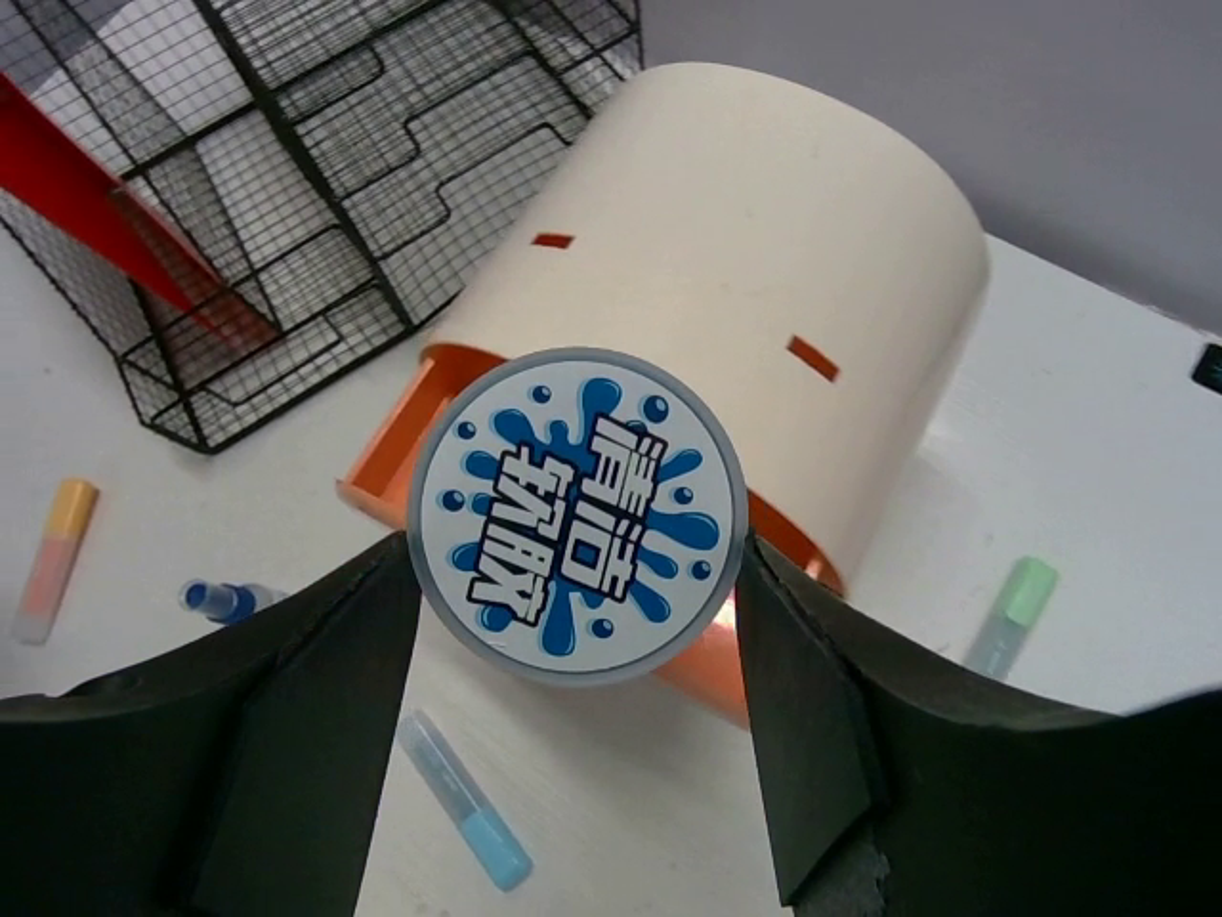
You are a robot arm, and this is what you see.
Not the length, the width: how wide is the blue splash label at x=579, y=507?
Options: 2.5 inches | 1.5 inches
2.5 inches
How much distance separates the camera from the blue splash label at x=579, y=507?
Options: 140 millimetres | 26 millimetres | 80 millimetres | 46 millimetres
140 millimetres
